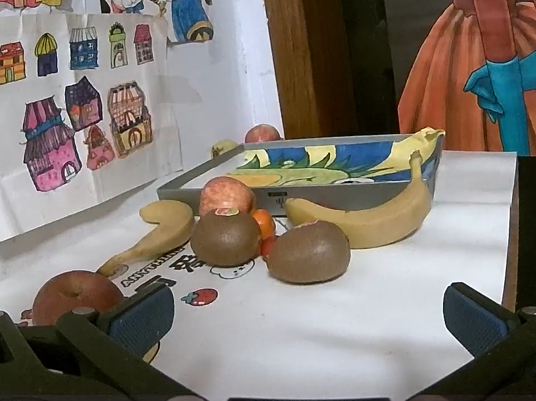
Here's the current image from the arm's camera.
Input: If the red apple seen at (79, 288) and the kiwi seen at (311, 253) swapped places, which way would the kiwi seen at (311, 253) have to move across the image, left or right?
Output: left
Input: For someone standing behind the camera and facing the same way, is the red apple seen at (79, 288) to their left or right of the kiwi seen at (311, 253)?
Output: left
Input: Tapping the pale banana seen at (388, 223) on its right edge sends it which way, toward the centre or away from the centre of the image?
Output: toward the centre
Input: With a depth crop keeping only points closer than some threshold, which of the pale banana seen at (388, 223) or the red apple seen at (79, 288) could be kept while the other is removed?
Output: the red apple
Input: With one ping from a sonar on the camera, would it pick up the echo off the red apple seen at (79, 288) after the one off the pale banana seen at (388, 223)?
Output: no
